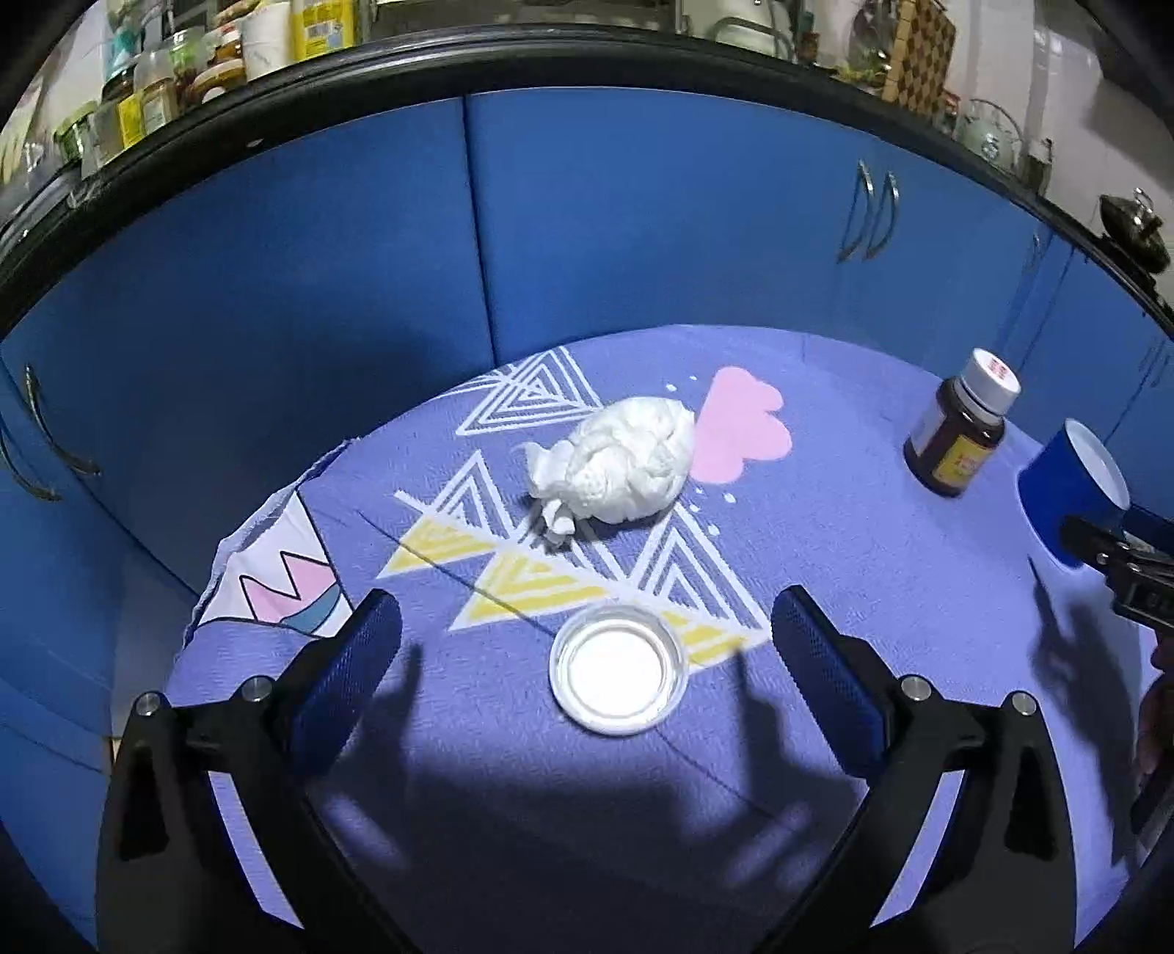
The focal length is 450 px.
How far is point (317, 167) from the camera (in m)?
0.163
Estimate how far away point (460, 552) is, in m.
0.157
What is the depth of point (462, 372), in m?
0.300
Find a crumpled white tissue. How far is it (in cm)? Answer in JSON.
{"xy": [624, 470], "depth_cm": 15.0}
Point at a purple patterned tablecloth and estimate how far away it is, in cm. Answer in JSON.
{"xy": [843, 587], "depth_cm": 14.9}
